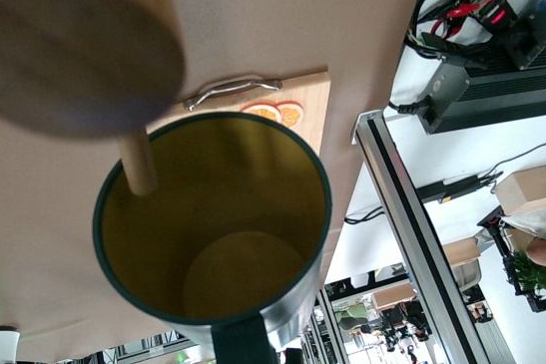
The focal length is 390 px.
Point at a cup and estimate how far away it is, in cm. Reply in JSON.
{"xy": [215, 233], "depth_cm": 20.4}
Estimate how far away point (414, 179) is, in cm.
90.7
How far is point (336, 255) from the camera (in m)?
1.316
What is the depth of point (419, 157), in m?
0.800
